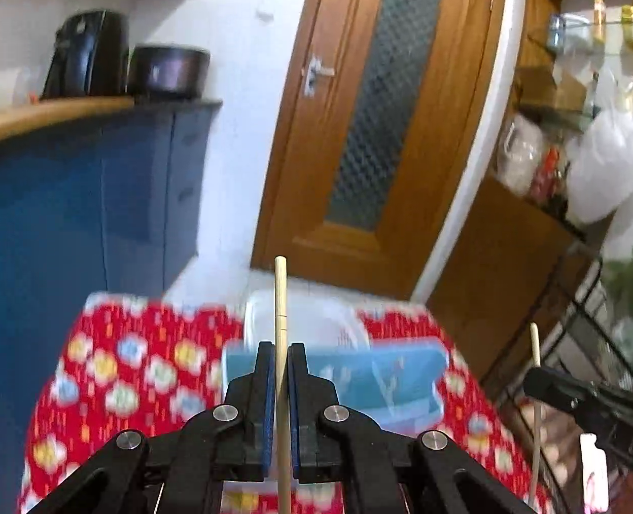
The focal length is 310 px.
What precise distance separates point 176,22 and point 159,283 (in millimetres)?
1188

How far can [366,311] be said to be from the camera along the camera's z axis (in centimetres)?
50.2

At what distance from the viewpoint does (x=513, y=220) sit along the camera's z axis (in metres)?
0.97

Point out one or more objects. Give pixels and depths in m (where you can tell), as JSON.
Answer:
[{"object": "wooden chopstick", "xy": [281, 298]}, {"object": "wire rack", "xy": [595, 288]}, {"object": "wooden door", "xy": [372, 115], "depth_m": 1.242}, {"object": "red flowered tablecloth", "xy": [124, 379], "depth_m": 0.286}]

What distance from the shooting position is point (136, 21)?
3.199 feet

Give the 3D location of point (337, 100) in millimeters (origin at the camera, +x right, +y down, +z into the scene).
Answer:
(99, -659, 1204)

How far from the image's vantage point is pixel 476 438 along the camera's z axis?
1.060 feet

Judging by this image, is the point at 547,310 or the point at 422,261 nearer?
the point at 547,310

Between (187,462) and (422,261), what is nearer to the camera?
(187,462)

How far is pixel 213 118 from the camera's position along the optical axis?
125.3 cm

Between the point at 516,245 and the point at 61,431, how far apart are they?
121.6 cm

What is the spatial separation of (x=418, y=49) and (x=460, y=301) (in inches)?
43.02

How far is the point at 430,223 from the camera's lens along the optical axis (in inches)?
57.49

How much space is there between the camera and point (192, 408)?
287 millimetres

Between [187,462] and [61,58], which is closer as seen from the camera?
[187,462]

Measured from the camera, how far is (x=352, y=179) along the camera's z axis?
1.38 m

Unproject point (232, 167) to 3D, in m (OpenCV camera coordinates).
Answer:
(-0.381, -0.420, 1.371)

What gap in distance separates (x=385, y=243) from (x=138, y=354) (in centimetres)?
132.8
